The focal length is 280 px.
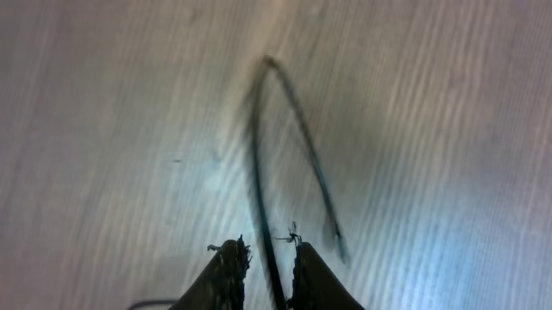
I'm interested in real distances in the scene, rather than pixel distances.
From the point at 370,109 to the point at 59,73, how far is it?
330 millimetres

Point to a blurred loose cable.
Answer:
(254, 147)

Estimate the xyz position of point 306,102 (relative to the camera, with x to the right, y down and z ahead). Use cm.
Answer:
(3.4, -5.2, 28.8)

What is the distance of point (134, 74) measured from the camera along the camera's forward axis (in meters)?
0.293

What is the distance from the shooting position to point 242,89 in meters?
0.290

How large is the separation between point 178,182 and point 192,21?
17.0 centimetres

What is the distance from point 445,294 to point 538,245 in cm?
10.5

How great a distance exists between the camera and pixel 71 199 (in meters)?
0.293

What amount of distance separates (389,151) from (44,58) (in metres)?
0.378

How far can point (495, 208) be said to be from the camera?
0.282 metres

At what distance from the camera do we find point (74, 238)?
11.51 inches

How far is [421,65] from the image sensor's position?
0.938 ft

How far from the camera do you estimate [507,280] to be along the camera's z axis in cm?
28.0

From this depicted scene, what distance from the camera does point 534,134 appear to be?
28.1 centimetres

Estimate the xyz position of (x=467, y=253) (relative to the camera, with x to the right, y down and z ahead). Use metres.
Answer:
(0.198, 0.102, 0.282)
